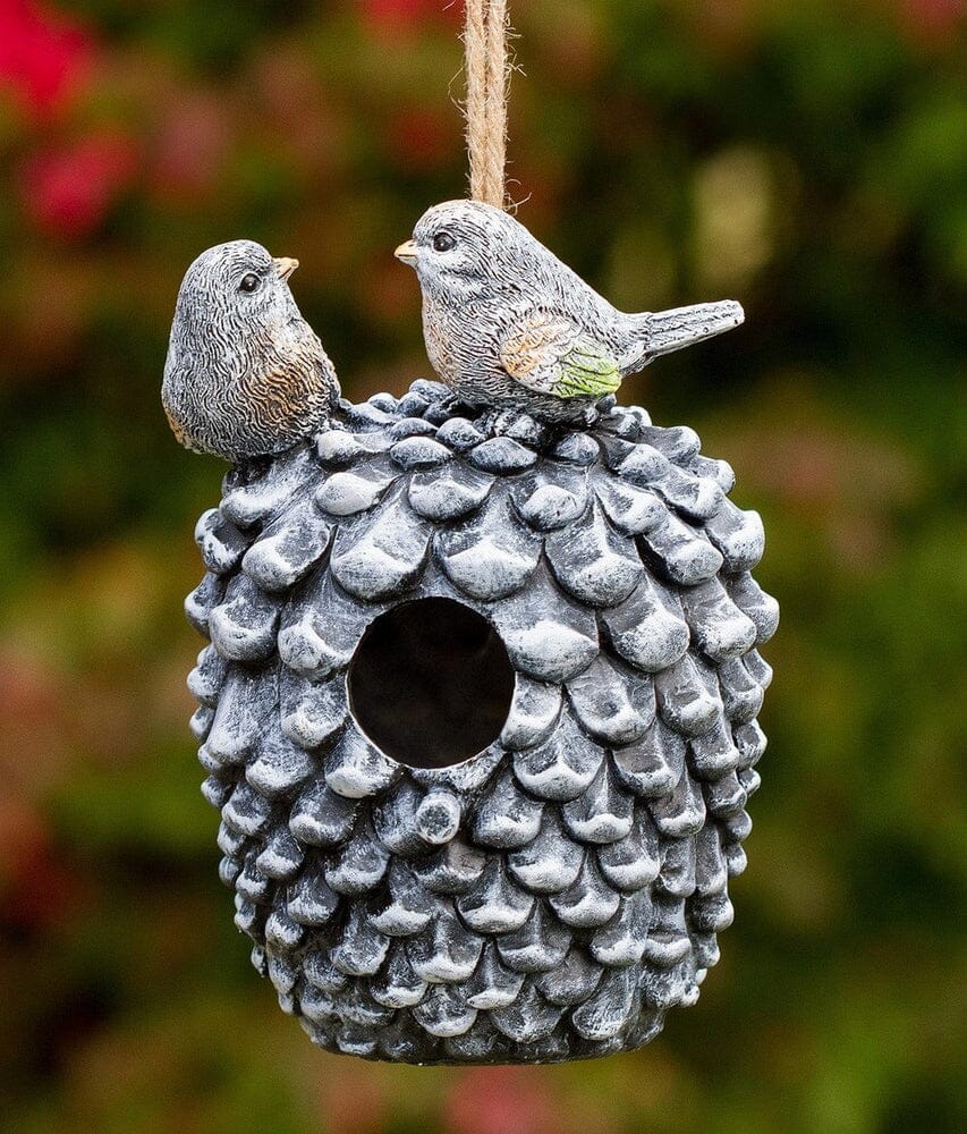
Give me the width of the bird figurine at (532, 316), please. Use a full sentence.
Measured across, the bird figurine at (532, 316) comes to 4.1 cm.
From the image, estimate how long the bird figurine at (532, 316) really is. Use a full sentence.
Taking its longest dimension, the bird figurine at (532, 316) measures about 8.8 cm.
